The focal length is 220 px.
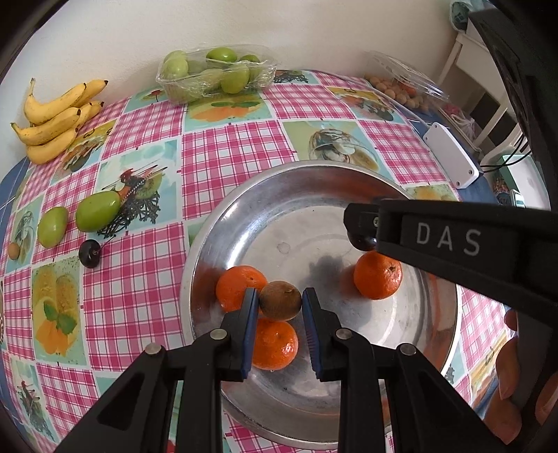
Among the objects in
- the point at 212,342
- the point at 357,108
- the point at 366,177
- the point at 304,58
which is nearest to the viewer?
the point at 212,342

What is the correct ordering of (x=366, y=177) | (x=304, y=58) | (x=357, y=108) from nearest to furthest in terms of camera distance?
(x=366, y=177), (x=357, y=108), (x=304, y=58)

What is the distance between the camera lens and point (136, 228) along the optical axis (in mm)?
172

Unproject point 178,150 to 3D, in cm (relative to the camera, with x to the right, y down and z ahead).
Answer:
(-11.6, -10.4, 21.4)

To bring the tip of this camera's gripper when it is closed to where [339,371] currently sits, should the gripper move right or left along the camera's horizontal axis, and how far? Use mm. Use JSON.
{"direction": "right", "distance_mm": 22}

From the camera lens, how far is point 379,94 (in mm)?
327

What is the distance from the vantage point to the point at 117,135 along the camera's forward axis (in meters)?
0.22

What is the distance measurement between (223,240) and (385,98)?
41.7 cm

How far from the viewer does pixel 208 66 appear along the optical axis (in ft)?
0.78

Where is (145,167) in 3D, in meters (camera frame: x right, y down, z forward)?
(-0.152, -0.083, 0.201)

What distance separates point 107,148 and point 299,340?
1.088 feet

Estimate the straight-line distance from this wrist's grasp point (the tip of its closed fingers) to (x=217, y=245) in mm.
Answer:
57

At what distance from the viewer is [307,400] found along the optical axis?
0.13 m

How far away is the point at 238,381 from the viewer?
0.07 metres

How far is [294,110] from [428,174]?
8.45 inches

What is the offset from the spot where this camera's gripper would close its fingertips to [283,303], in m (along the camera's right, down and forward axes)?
(0.003, 0.001, -0.014)

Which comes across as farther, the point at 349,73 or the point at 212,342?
the point at 349,73

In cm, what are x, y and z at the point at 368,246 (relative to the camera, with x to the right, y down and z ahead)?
(6.2, 0.5, 13.7)

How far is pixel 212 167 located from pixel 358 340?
202 mm

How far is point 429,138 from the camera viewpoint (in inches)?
10.83

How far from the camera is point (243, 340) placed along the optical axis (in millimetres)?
77

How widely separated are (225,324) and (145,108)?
0.36 m

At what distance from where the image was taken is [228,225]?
158 mm

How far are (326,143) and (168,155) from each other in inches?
7.42

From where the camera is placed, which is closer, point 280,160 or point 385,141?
point 280,160

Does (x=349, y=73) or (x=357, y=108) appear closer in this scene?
(x=357, y=108)

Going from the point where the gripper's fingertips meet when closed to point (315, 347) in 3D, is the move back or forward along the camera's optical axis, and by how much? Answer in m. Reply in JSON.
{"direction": "back", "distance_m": 0.054}
